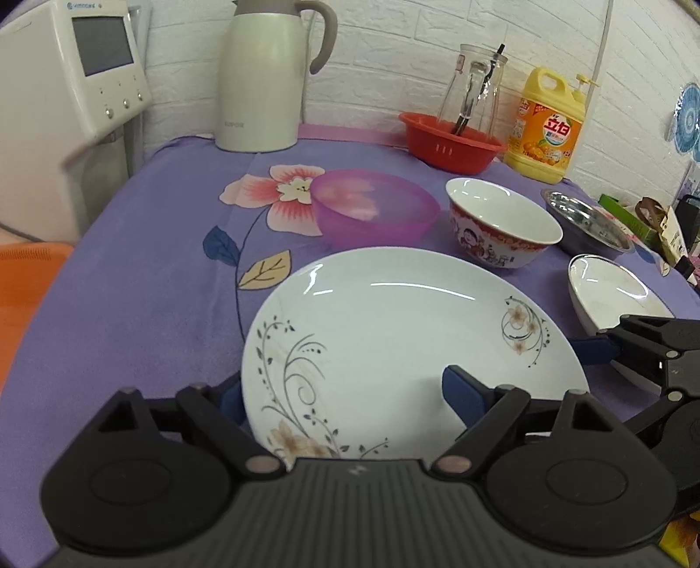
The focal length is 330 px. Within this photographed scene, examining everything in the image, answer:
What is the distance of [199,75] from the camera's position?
1.352 feet

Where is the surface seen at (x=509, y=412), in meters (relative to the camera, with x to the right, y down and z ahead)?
(0.041, 0.034, 0.080)

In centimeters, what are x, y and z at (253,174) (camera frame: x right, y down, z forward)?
(-12.2, -13.3, 34.1)

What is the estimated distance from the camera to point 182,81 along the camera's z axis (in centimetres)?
40.8

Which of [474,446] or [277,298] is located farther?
[277,298]

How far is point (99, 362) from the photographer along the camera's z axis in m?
0.14

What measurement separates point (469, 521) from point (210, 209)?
0.978 ft

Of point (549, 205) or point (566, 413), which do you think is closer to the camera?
point (566, 413)

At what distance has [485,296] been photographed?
7.42 inches

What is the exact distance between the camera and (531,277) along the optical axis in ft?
0.90

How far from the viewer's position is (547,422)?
0.08 metres

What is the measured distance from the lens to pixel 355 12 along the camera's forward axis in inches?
15.69

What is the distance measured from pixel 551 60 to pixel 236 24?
0.63 metres

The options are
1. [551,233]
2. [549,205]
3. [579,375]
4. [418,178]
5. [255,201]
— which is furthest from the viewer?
[418,178]

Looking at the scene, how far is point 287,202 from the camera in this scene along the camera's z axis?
0.30 m

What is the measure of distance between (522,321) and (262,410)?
15.1cm

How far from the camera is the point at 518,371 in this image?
16.8cm

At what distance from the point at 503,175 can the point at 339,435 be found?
1.769 ft

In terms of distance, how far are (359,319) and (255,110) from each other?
354 mm

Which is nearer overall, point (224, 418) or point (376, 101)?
point (224, 418)

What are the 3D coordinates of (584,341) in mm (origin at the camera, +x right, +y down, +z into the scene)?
(139, 32, 166)

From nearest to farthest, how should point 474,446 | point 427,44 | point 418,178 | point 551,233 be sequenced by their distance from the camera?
point 474,446 → point 551,233 → point 418,178 → point 427,44

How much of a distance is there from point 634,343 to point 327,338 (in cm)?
17.4
